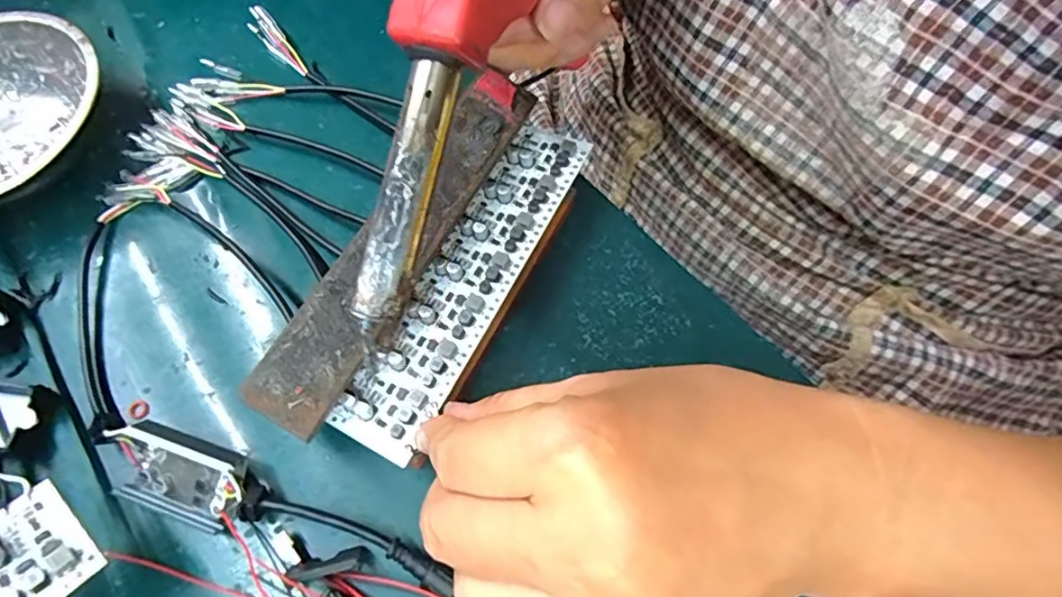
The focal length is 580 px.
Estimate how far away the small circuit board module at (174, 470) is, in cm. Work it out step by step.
Edge pixels: (99, 443), (242, 500)
Real span: about 6.3 cm
Span in the image = sqrt((242 - 99)^2 + (500 - 443)^2) = 154 px
Distance = focal length * real span / span in the image = 580 * 6.3 / 154 = 23.7 cm
